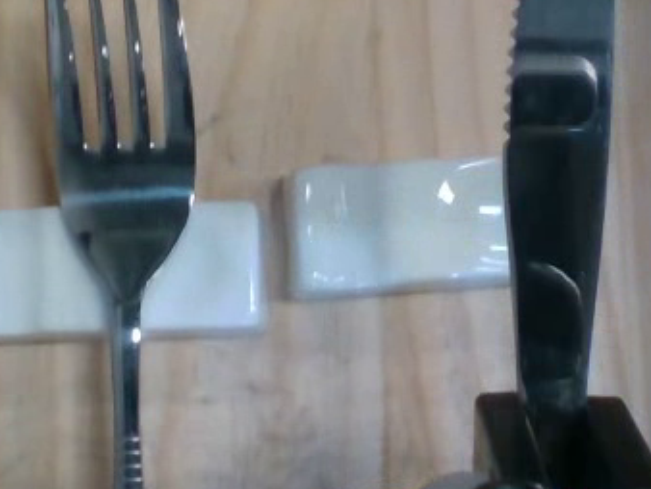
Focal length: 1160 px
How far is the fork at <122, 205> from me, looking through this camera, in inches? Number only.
10.7
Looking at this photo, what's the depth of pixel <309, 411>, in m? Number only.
0.289
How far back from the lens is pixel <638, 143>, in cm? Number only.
30.3
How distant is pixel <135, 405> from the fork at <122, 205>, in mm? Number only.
48
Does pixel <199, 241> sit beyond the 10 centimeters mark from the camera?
yes
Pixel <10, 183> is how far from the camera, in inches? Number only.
11.6
